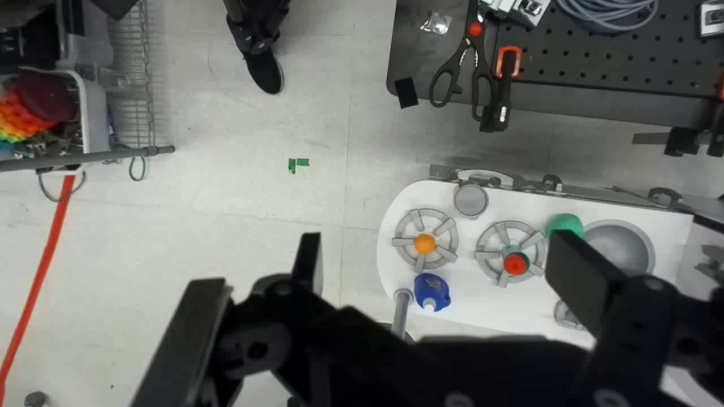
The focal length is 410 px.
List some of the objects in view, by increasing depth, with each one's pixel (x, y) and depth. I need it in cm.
- orange black clamp: [496, 116], 57.2 cm
- black scissors: [474, 37], 57.6 cm
- blue bottle: [431, 291], 84.1 cm
- gray metal bowl: [623, 243], 84.1 cm
- orange ball: [425, 243], 85.9 cm
- toy stove: [468, 250], 87.8 cm
- metal wire rack: [132, 107], 143.8 cm

